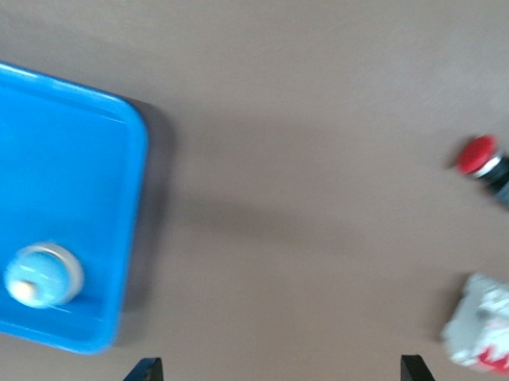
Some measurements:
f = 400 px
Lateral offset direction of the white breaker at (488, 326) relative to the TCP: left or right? right
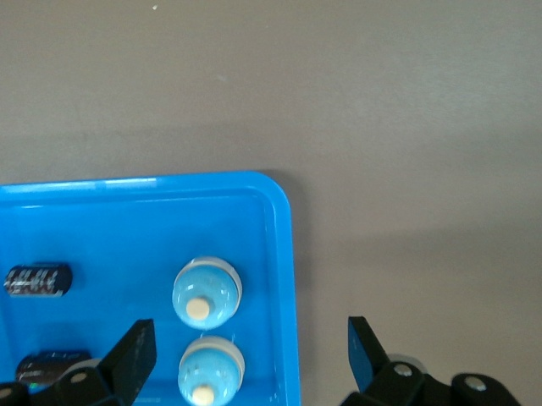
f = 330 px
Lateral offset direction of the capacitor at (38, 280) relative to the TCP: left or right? left
